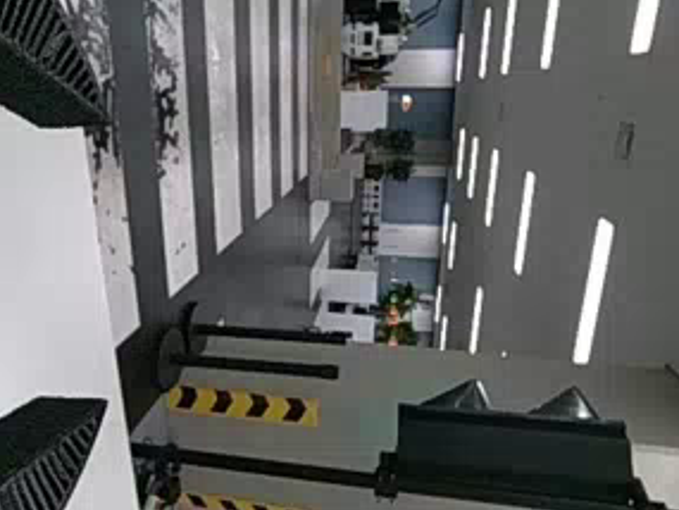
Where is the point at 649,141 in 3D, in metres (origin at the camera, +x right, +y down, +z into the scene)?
(1.982, -0.729, 3.505)

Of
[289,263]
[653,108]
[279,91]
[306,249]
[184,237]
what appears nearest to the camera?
[184,237]

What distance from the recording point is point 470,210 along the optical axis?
10699mm

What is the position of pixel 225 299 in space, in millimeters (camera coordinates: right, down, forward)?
(-796, 306, 3522)

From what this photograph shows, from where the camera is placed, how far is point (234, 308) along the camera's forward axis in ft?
12.284

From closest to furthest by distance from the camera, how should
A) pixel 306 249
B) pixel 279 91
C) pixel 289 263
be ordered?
pixel 279 91 → pixel 289 263 → pixel 306 249

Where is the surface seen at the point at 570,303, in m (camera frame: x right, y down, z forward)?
(2.019, 0.433, 4.727)

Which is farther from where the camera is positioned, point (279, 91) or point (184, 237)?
point (279, 91)

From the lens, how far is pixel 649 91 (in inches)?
138.96

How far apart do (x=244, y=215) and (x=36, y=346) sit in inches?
134.18

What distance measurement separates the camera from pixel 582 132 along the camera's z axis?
15.487ft

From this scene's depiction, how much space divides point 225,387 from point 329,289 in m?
5.234

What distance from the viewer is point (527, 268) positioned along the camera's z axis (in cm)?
622.9

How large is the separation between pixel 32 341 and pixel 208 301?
8.977ft

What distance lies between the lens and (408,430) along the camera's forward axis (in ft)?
5.761

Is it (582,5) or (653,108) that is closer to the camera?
(653,108)

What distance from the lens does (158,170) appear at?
240.4cm

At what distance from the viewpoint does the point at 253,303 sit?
4297 mm

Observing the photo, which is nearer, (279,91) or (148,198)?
(148,198)

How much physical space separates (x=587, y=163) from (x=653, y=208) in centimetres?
126.9

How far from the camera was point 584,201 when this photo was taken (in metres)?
4.560

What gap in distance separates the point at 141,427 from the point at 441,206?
501.90 inches

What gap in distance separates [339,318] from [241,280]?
4159 mm
